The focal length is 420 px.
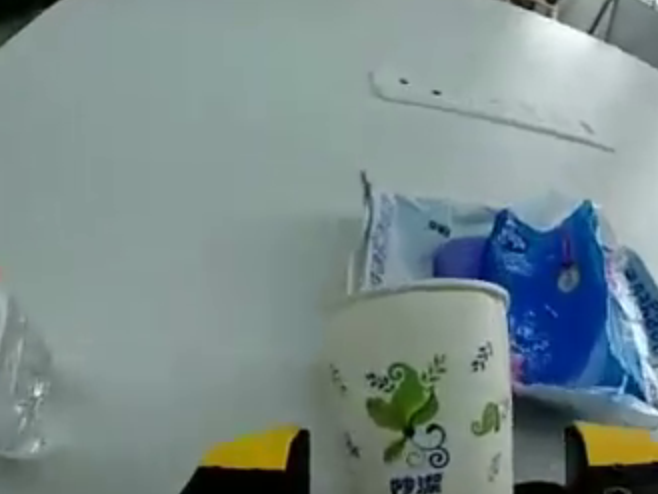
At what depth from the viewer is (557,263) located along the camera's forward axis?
0.216m

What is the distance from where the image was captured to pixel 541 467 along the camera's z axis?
0.160m

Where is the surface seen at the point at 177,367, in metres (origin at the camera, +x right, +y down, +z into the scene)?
(-0.070, 0.052, 0.175)

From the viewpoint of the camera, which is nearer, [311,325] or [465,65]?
[311,325]

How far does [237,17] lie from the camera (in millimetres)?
431

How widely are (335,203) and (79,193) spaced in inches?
6.49

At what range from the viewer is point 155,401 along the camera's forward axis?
163 mm

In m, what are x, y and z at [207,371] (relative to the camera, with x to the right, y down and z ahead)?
(-0.056, 0.053, 0.176)

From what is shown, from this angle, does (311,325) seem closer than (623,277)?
Yes

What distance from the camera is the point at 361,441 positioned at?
126 mm

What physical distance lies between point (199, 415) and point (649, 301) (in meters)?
0.264

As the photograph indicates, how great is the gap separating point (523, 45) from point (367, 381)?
649 millimetres

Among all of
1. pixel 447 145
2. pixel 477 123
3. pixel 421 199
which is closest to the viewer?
pixel 421 199

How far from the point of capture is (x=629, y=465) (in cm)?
6.0

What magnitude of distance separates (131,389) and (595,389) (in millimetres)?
196

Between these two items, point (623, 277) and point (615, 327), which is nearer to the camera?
point (615, 327)

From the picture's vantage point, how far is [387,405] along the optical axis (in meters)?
0.124

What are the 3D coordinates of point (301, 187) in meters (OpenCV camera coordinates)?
(-0.018, -0.037, 0.261)

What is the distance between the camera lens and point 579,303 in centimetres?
18.7

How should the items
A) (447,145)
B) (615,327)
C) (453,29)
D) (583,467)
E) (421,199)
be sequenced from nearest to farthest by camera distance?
(583,467) → (615,327) → (421,199) → (447,145) → (453,29)

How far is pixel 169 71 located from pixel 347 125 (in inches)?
6.73

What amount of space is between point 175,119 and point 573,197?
324 millimetres

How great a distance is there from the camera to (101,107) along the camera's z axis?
287 mm
